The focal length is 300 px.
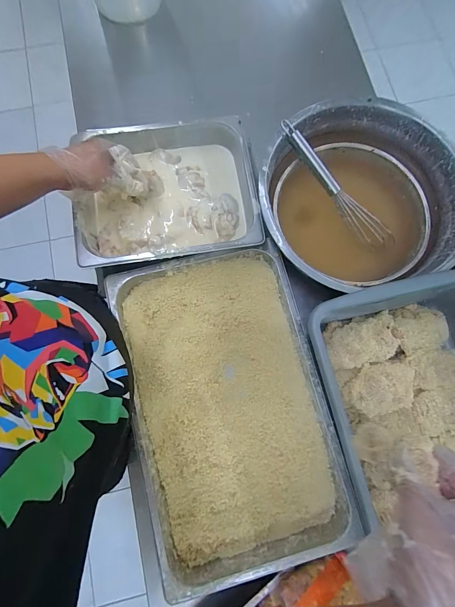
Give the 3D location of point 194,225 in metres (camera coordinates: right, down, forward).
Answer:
(-0.063, -0.149, 0.567)

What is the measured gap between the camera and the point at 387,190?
1.886 feet

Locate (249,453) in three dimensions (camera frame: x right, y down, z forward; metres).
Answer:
(0.039, 0.274, 0.538)

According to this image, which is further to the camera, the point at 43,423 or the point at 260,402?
the point at 260,402

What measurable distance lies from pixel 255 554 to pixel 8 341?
495 millimetres

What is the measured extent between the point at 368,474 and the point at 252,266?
0.42 metres

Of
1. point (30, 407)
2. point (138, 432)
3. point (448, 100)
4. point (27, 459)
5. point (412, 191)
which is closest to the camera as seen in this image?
point (27, 459)

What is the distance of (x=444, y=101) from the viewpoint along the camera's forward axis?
1.75 m

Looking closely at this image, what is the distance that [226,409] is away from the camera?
1.801 ft

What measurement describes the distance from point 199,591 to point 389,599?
1.033 feet

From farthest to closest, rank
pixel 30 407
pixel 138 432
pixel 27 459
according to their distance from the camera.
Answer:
pixel 138 432, pixel 30 407, pixel 27 459

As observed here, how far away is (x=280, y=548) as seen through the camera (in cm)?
47.8

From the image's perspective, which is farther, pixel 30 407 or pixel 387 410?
pixel 387 410

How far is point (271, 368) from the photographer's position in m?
0.55

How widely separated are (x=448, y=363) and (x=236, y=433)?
1.323 feet

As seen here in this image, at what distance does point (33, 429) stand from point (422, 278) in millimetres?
528

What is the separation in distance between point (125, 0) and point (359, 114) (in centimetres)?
74.7

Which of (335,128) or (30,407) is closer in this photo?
(30,407)

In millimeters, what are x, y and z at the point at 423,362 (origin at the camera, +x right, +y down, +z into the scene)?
(351, 105, 528)

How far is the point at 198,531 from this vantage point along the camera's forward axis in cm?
49.8

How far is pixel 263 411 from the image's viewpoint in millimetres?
545

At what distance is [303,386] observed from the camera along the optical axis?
1.711 feet

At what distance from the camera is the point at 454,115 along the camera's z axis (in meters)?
1.78
